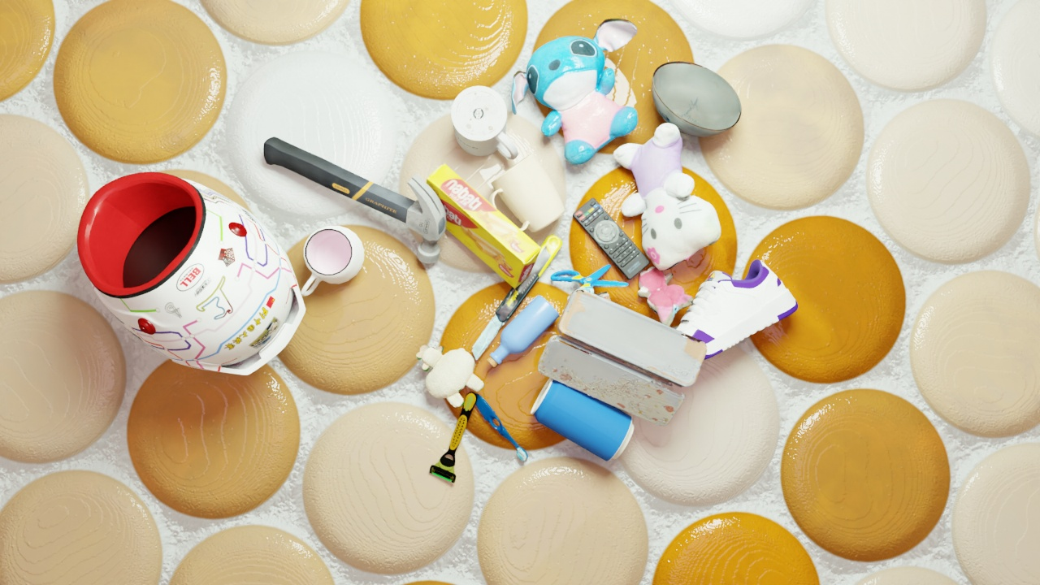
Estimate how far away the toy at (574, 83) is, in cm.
115.9
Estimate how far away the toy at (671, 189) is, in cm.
115.8
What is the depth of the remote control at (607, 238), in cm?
119.0
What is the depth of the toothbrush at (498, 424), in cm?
117.3
